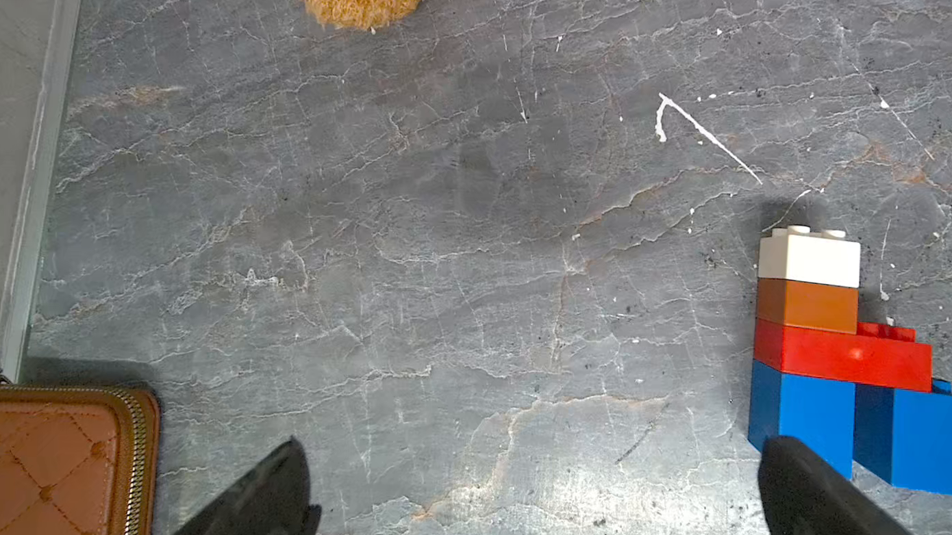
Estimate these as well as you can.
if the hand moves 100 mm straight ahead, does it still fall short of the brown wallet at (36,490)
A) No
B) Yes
A)
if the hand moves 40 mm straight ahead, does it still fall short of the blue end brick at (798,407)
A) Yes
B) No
A)
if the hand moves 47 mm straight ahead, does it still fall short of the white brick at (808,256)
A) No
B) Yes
B)
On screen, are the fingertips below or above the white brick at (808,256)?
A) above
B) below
B)
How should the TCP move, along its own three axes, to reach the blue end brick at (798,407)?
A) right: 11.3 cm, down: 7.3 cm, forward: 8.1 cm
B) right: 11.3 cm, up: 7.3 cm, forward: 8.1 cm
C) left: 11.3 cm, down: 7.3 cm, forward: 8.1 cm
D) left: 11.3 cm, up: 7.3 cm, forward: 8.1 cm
A)
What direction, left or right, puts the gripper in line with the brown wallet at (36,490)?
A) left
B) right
A)
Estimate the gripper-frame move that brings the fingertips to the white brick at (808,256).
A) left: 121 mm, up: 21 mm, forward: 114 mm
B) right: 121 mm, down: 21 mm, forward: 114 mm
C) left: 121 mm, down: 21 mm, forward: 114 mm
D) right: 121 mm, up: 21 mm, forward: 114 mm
B)
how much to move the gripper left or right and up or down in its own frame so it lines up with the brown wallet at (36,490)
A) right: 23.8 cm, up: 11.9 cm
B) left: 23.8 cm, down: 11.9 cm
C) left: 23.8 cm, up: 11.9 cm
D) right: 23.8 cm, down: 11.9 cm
B)
